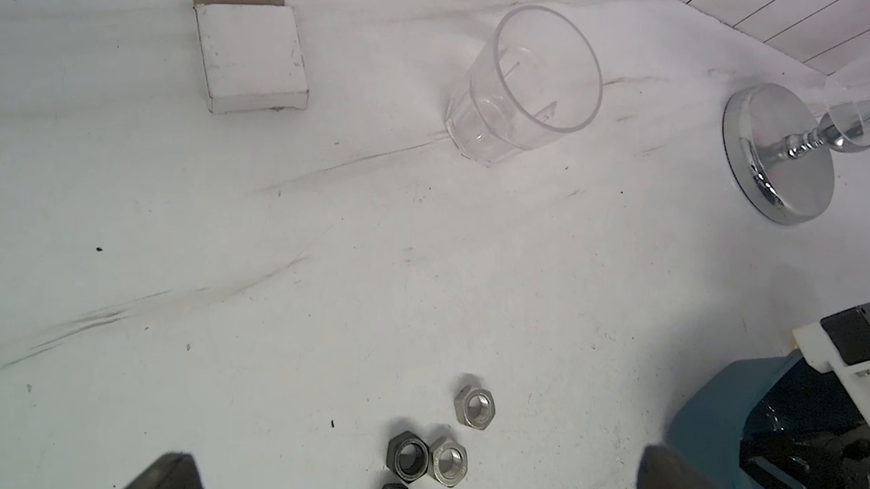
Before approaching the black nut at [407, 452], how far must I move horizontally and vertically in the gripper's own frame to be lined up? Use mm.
5 mm to the right, then 172 mm down
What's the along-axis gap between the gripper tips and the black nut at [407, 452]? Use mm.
132 mm
